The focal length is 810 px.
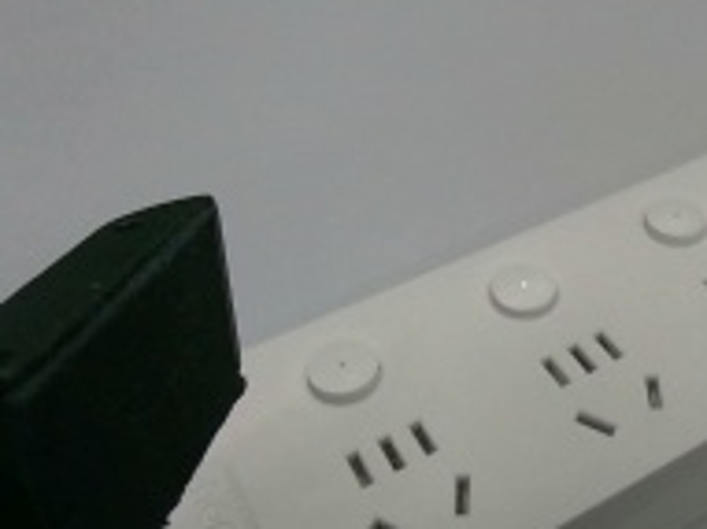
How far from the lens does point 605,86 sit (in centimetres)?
28.2

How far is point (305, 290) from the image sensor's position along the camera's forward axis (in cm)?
23.0

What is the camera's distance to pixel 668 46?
297 mm

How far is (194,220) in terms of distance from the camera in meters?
0.10

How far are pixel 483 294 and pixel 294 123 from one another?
0.461 ft

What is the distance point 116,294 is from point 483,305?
10.1cm

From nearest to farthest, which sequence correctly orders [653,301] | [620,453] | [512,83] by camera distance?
[620,453] < [653,301] < [512,83]

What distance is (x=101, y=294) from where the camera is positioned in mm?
83

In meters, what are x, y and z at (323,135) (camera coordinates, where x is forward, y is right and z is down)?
(0.286, -0.009, -0.045)

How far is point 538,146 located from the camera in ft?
0.86

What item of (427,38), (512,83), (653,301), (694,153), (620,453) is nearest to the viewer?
(620,453)

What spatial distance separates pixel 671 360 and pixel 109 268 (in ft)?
0.36

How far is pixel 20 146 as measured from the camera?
0.31 metres

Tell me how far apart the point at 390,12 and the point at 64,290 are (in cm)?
29.0

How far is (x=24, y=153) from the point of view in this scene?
305 mm

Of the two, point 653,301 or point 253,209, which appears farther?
point 253,209

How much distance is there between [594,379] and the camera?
0.499 ft

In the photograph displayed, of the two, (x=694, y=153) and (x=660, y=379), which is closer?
(x=660, y=379)

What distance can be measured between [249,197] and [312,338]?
103 millimetres

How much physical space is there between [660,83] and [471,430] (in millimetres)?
184

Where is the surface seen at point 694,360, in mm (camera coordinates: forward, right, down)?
(151, 68, 19)

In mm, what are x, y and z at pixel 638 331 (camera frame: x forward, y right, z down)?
(158, 59, 14)

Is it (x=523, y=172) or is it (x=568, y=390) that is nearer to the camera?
(x=568, y=390)
